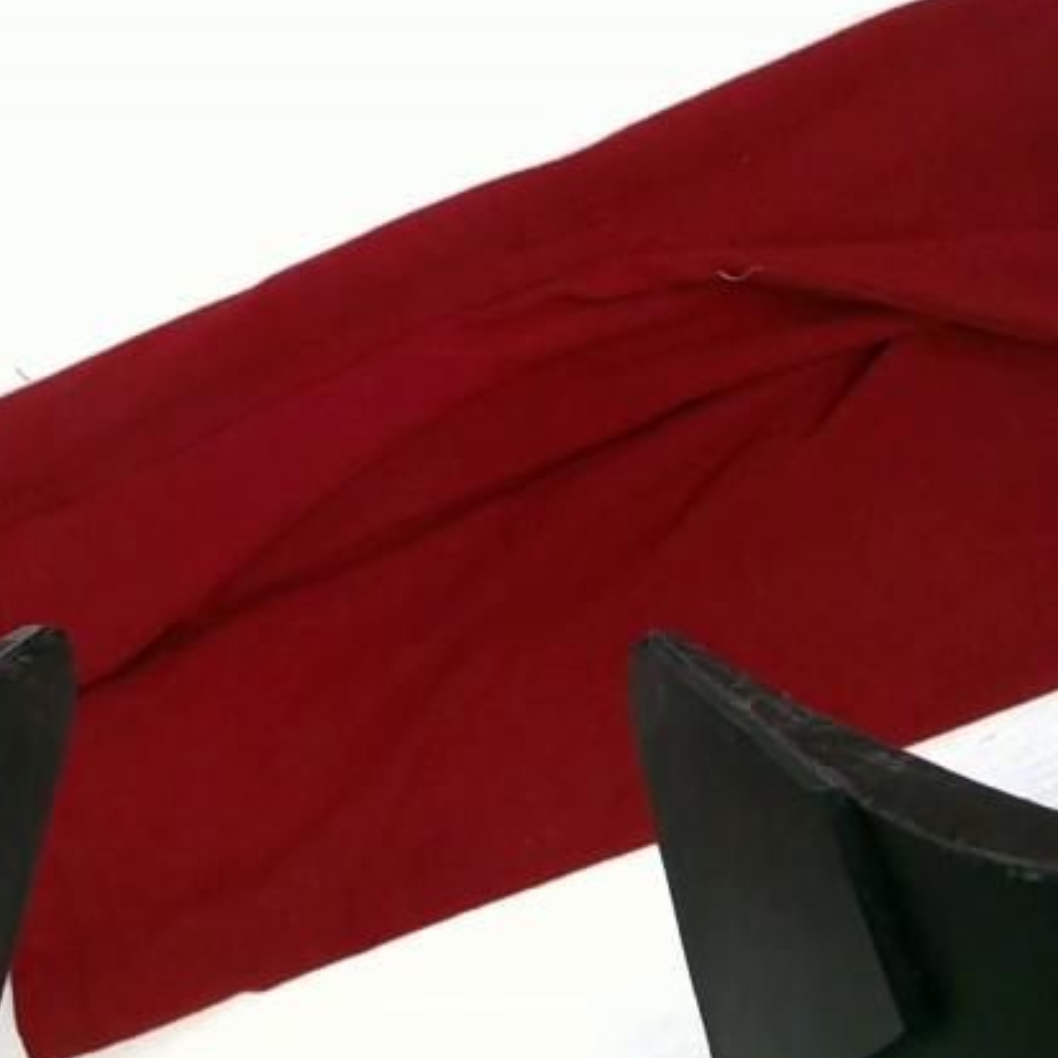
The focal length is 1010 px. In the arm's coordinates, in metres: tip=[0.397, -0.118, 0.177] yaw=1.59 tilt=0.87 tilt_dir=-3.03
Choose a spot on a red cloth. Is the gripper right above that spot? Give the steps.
Red cloth: at (805, 377)
Going straight down, the gripper lands at: (424, 574)
Error right in the picture ~ 0.110 m
Error up in the picture ~ 0.057 m
Picture right, in the arm's axes = (cos(yaw), sin(yaw)) = (cos(1.59), sin(1.59)) = (-0.019, 1.000)
Picture up, in the arm's axes = (-sin(yaw), cos(yaw)) = (-1.000, -0.019)
Move = error right * picture right + error up * picture up = 0.110 * (-0.019, 1.000) + 0.057 * (-1.000, -0.019) = (-0.059, 0.109) m
Target = tip + move = (0.397, -0.118) + (-0.059, 0.109) = (0.338, -0.009) m
Length of the move = sqrt((-0.059)**2 + 0.109**2) = 0.124 m
Lined up (within 0.02 m)? 0.124 >= 0.02, so no
